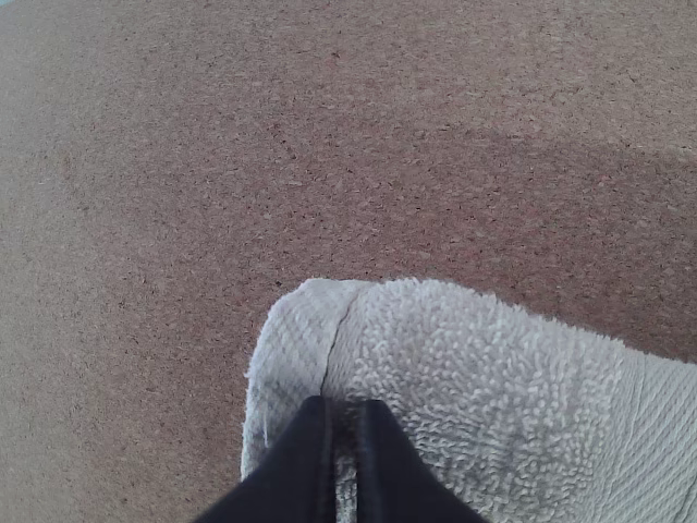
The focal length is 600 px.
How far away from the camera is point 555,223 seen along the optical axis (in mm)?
137

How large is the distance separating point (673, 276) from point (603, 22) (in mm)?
72

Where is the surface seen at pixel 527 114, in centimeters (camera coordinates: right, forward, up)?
(4.4, 14.3, 4.1)

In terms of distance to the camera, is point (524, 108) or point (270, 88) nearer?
point (524, 108)

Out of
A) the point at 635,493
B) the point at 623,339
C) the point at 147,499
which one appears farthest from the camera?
the point at 147,499

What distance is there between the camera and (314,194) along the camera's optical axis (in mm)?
158

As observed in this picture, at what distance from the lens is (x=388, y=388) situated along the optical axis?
100mm

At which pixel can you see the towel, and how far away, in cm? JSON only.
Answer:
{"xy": [468, 372], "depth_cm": 10.1}

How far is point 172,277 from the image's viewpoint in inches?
6.63

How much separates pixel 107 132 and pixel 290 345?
0.429ft

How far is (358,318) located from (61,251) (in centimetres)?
13.4

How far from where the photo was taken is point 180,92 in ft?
0.594

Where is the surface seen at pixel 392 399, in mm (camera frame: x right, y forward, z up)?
(6, 100, -21)

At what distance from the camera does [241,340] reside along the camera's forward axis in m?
0.158

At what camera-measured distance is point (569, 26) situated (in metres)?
0.143

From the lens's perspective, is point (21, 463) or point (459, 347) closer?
point (459, 347)

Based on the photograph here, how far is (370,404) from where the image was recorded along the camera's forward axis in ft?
0.292
